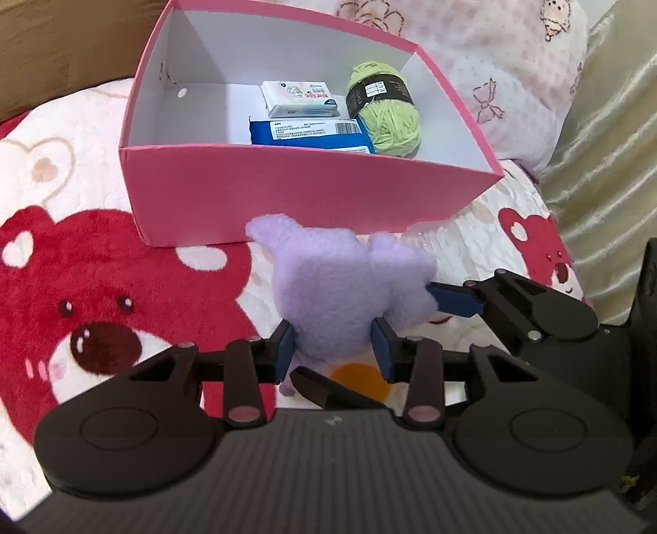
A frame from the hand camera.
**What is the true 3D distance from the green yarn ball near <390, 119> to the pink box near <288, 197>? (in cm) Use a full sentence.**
The distance of the green yarn ball near <390, 119> from the pink box near <288, 197> is about 15.5 cm.

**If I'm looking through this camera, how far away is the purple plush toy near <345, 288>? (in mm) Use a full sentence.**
The range from the camera to the purple plush toy near <345, 288> is 147 mm.

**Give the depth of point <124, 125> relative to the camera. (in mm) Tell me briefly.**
The z-distance from the camera to point <124, 125> is 111 mm.

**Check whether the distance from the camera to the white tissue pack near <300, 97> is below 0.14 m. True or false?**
False.

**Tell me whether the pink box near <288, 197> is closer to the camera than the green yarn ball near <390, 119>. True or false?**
True.

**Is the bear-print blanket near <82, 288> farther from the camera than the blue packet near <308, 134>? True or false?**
False.

